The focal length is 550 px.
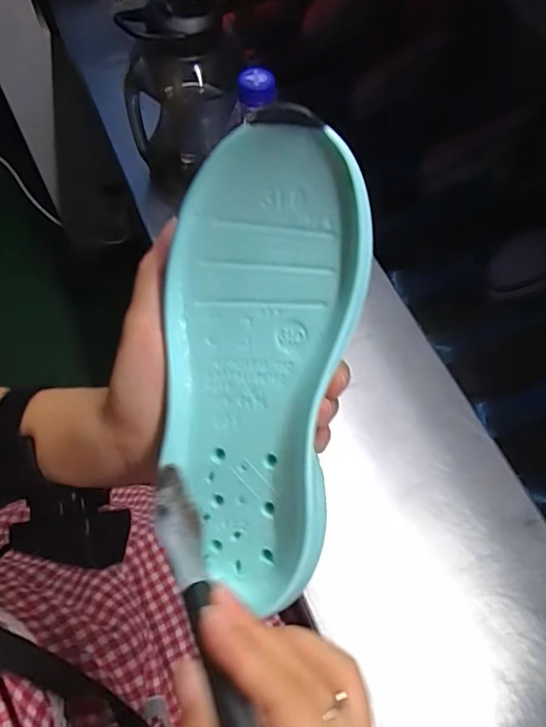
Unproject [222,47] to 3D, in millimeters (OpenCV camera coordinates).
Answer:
(-49, -309, 534)

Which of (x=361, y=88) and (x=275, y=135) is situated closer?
(x=275, y=135)

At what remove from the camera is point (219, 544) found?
0.846 ft

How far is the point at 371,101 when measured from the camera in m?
0.777

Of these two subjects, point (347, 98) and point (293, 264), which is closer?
point (293, 264)

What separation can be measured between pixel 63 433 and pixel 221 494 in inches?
3.36

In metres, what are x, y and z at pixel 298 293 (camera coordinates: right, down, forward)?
(0.011, -0.031, 0.240)

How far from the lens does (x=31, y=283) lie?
171.9cm

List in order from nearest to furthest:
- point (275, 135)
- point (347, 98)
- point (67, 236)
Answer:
point (275, 135) → point (347, 98) → point (67, 236)

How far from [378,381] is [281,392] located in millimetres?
344

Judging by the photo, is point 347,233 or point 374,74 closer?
point 347,233

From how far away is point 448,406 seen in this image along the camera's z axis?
0.553m

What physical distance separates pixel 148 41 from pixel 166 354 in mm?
426

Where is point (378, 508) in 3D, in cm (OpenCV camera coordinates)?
(9.9, 13.6, 51.4)

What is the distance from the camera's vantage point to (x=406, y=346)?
59.0 cm

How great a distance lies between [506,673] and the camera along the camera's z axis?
0.451m

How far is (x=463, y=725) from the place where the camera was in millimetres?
436

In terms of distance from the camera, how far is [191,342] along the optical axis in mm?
250

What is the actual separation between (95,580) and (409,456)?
302mm

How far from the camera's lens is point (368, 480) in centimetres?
52.4

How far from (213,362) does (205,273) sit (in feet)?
0.131

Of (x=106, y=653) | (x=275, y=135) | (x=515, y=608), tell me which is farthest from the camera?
(x=515, y=608)

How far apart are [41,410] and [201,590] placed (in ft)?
0.412
